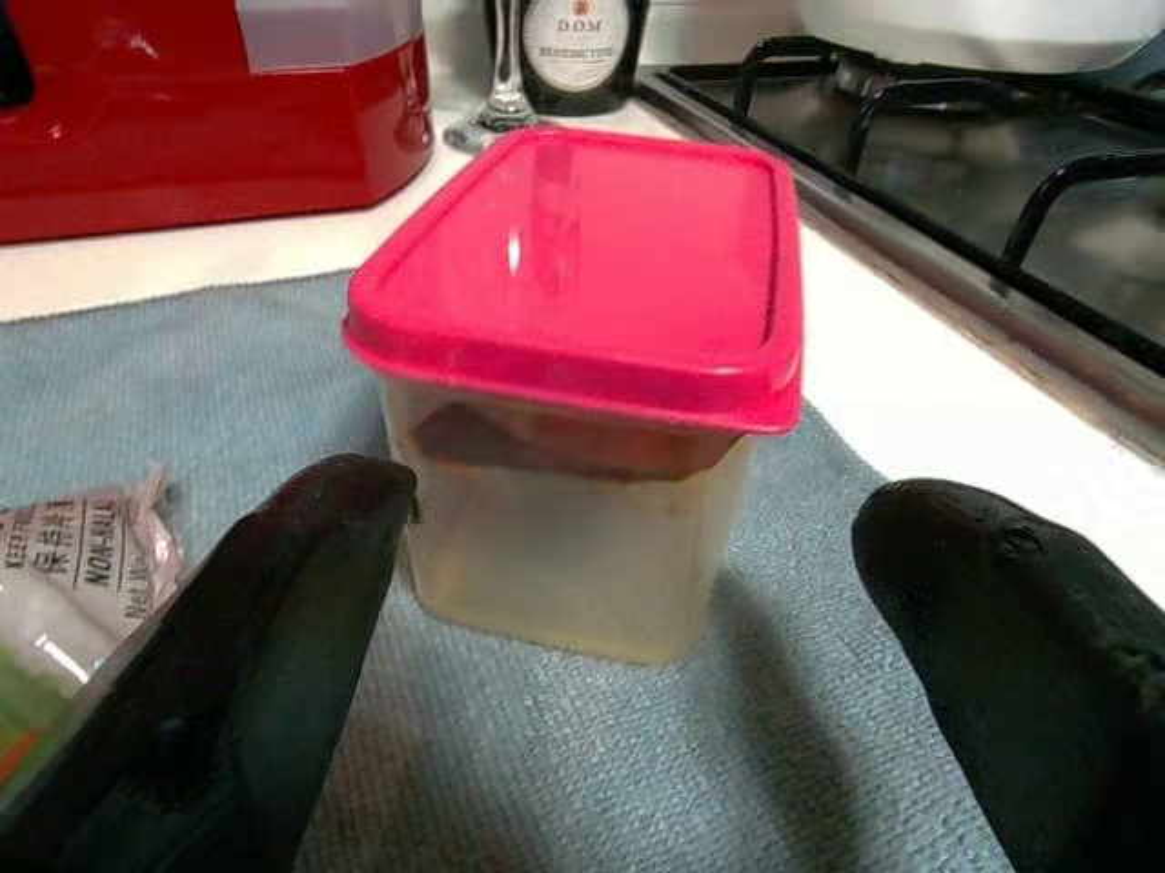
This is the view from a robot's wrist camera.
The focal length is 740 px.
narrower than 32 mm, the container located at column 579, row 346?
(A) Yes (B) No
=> B
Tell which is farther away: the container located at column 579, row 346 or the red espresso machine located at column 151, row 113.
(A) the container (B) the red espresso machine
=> B
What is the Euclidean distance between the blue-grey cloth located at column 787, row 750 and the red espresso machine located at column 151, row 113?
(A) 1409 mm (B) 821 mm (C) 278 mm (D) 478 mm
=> C
